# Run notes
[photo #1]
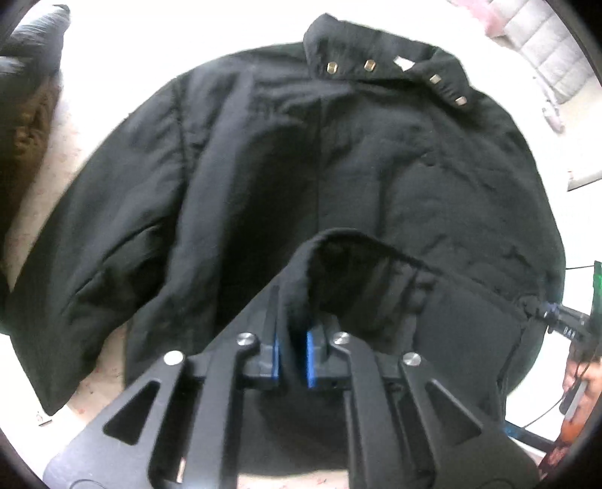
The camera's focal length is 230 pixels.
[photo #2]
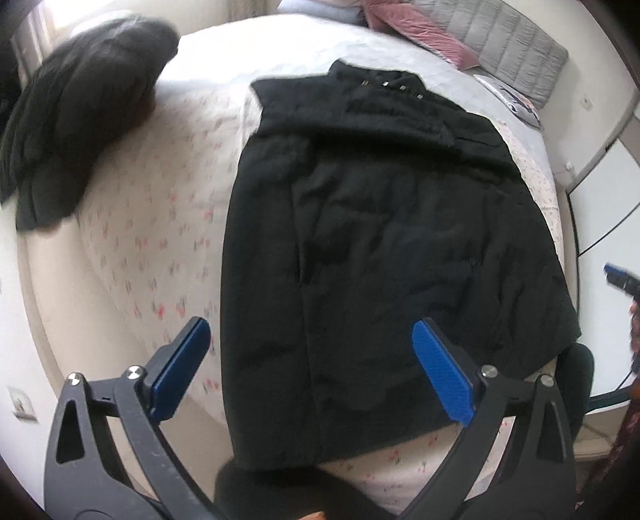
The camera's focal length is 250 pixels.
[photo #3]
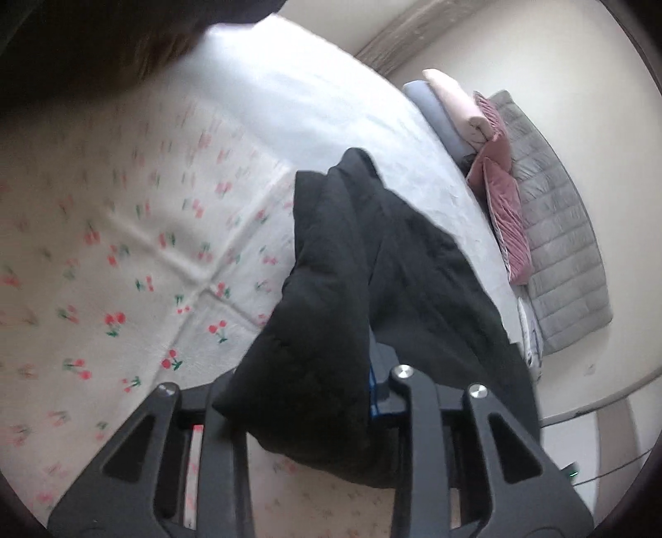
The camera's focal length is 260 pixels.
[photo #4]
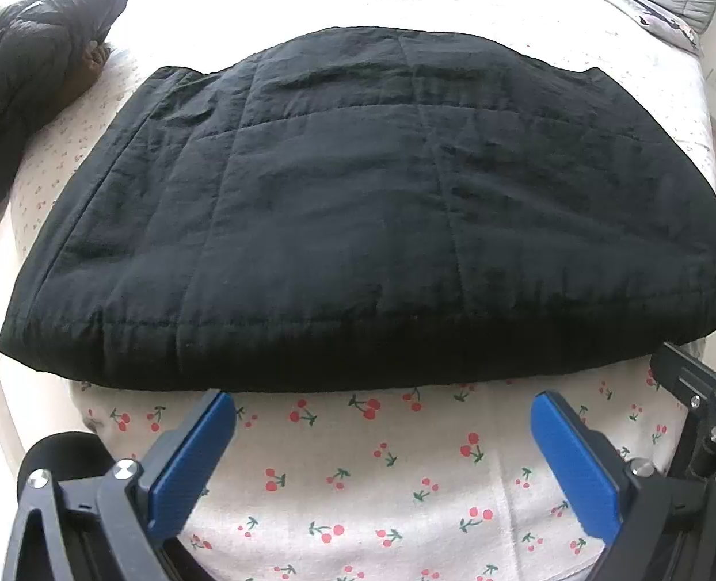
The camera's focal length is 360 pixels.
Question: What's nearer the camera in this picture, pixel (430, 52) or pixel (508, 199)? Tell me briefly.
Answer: Going with pixel (508, 199).

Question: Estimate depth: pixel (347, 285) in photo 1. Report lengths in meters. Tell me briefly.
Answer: Approximately 0.166m.

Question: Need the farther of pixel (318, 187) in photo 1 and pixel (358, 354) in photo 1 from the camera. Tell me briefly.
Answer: Pixel (318, 187) in photo 1 is deeper.

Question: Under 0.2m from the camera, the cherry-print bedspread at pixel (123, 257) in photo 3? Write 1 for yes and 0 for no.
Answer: 1

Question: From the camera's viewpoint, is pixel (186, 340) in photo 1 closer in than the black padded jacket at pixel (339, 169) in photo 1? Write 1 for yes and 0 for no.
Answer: 1

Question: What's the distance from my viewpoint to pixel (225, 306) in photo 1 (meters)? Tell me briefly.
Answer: It's roughly 0.154m from the lens.

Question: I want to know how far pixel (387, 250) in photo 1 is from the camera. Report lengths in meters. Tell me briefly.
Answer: 0.176m, roughly.

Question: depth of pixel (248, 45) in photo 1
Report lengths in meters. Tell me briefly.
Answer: Approximately 0.218m.

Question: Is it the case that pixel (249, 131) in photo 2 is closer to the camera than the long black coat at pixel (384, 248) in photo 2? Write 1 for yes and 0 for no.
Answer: 0

